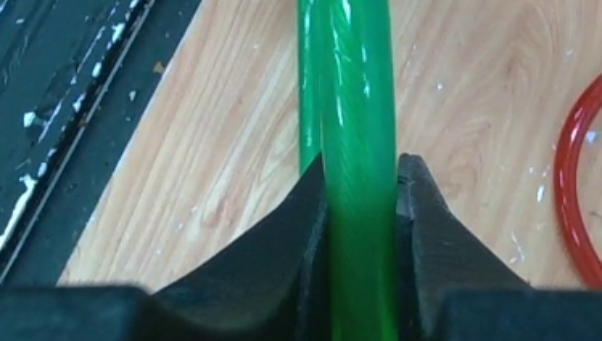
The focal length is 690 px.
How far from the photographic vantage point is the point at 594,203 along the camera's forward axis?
0.360m

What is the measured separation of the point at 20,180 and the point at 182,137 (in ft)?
0.280

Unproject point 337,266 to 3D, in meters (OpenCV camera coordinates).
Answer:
(0.006, 0.015, 0.113)

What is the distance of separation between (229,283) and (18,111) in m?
0.337

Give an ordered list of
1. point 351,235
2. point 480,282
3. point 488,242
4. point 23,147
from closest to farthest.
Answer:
point 480,282
point 351,235
point 488,242
point 23,147

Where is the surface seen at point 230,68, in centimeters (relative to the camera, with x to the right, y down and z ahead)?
(-3.7, -5.6, 38.1)

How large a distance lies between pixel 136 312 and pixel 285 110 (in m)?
0.337

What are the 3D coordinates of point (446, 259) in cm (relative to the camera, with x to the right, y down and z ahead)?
(1.9, 1.1, 8.8)

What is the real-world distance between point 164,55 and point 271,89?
62mm

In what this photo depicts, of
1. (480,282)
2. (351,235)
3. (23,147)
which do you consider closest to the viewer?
(480,282)

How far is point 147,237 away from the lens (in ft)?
1.238

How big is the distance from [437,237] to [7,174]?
0.336 m

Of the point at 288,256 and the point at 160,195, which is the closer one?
the point at 288,256

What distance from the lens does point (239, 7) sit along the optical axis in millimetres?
384

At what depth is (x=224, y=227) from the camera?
0.375 metres

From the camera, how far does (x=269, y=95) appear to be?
37.8 cm

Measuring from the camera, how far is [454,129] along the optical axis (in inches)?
14.52

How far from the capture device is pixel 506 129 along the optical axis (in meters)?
0.367

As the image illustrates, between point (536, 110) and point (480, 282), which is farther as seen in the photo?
point (536, 110)

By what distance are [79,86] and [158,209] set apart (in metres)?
0.080

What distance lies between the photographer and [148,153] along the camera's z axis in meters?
0.381

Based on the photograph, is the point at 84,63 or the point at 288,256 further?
the point at 84,63

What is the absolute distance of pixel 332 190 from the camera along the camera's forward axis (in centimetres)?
12.1
